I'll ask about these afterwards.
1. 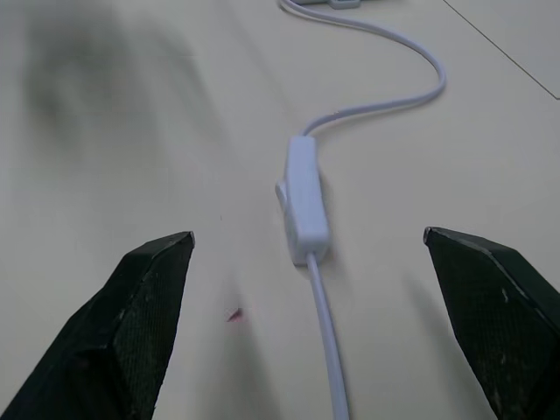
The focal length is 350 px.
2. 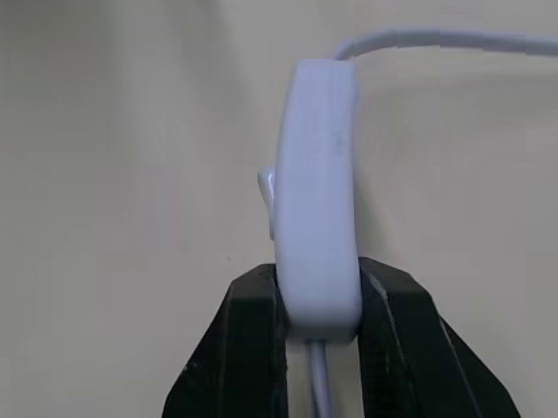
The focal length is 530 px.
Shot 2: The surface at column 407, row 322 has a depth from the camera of 7.1 centimetres.
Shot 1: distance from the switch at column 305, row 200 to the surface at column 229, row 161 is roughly 5.8 centimetres
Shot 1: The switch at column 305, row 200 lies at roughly 15.0 centimetres from the camera.
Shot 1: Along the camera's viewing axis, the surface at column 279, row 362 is 13.2 centimetres out.
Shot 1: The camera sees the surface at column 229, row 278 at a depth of 15.0 centimetres.
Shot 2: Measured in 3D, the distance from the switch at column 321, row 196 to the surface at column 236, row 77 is 10.1 centimetres.
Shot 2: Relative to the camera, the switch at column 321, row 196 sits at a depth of 8.7 centimetres.
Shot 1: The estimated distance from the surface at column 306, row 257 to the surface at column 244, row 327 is 3.8 centimetres.
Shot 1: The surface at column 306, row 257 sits 14.9 centimetres from the camera.
